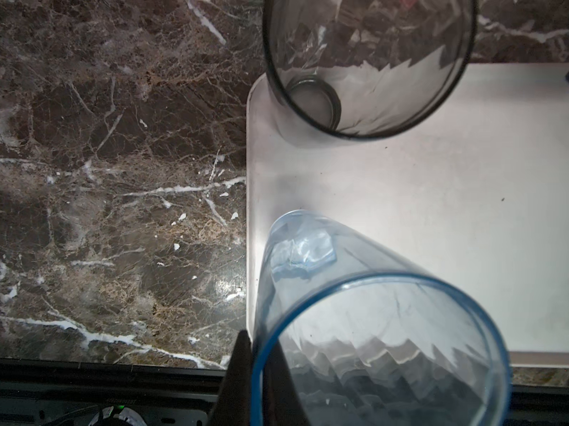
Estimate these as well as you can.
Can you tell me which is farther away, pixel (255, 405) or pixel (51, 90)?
pixel (51, 90)

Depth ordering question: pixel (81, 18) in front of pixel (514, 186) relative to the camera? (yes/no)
Yes

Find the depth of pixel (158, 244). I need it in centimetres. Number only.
24.1

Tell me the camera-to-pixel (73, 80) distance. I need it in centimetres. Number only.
21.2

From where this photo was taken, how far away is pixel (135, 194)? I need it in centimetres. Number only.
23.2

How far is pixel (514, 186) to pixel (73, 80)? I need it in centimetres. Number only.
44.5

